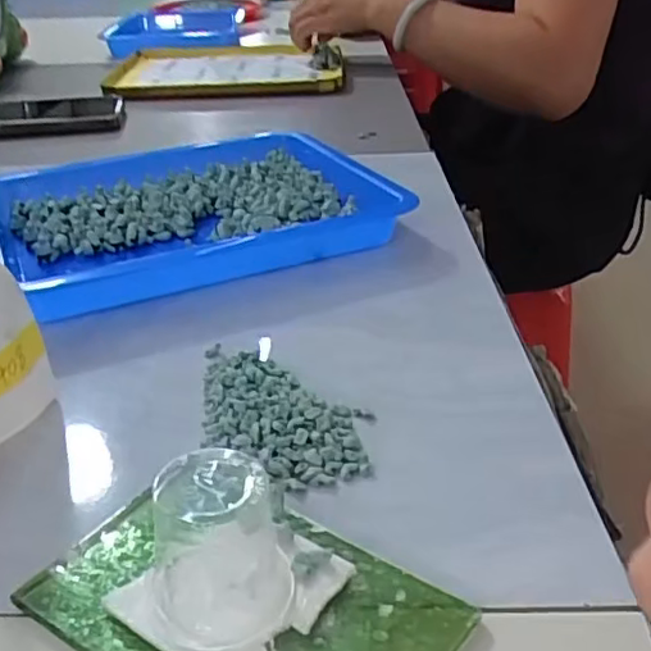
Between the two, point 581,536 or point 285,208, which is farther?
point 285,208

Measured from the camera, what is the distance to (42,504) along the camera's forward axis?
0.763 ft

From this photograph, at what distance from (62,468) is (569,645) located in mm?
166

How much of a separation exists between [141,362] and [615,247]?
2.786ft

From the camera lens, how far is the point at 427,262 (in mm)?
379

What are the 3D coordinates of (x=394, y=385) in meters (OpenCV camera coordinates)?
(0.026, 0.023, 0.283)

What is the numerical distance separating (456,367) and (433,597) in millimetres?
117

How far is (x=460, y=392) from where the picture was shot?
0.28 meters

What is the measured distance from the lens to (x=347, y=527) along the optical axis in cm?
21.8

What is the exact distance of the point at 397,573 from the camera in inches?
7.85

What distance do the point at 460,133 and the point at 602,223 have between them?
230 millimetres

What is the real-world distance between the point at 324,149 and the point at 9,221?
7.59 inches

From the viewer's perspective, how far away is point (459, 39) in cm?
73.8

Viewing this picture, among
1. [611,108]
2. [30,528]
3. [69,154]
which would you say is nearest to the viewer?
[30,528]

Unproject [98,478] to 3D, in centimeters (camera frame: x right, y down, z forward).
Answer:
(-7.7, 5.2, 24.5)

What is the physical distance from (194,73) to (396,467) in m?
0.68

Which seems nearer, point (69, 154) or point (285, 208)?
point (285, 208)

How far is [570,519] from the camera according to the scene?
0.724ft

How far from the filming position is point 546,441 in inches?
9.96

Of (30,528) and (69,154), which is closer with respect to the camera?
(30,528)

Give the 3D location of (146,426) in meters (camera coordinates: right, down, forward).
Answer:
(-0.066, 0.037, 0.270)

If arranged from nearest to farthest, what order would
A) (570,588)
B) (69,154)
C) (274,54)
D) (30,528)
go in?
(570,588) → (30,528) → (69,154) → (274,54)

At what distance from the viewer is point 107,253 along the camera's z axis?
1.268ft
